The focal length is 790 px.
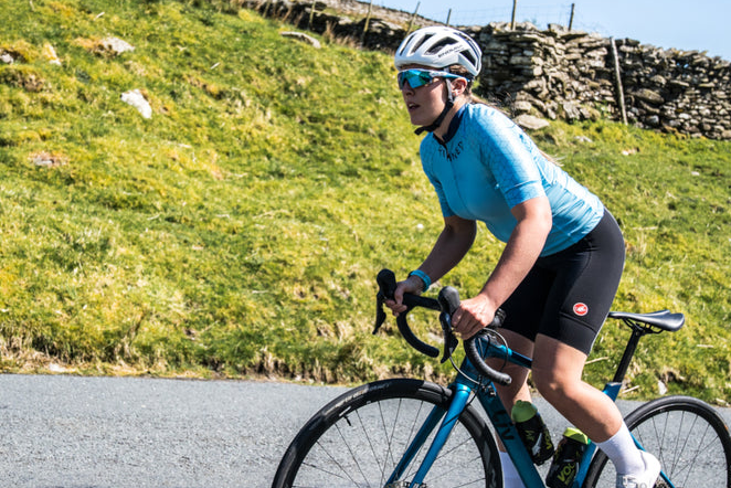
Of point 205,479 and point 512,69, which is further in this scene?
point 512,69

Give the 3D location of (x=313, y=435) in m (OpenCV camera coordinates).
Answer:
(-0.18, 0.67, 2.76)

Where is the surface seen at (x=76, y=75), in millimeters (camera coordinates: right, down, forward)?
(-4233, -2476, 12280)

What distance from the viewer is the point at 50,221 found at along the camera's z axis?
26.3ft

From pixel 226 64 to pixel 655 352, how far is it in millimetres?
9906

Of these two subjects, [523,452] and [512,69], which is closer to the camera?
[523,452]

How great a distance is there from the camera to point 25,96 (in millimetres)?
11205

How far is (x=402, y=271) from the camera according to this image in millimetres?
8910

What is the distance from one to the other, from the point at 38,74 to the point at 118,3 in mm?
4574

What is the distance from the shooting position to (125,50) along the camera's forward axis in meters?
13.8

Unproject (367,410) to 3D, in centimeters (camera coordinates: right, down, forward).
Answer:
(1, 64, 303)

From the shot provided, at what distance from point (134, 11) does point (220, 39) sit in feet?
5.28

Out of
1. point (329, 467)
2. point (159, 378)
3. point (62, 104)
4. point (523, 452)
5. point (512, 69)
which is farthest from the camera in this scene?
point (512, 69)

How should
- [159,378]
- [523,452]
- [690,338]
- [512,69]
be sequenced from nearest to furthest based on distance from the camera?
[523,452]
[159,378]
[690,338]
[512,69]

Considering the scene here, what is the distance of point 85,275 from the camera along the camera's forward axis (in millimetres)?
7261

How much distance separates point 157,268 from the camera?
25.6 ft

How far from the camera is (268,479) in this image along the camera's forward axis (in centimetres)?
434

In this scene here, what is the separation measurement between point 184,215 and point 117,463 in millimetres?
5221

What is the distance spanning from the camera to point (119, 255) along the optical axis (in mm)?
7780

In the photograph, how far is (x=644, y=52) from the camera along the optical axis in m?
21.3

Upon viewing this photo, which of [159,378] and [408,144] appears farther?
[408,144]

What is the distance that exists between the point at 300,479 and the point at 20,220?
559 cm

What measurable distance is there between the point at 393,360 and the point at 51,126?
6.22 meters
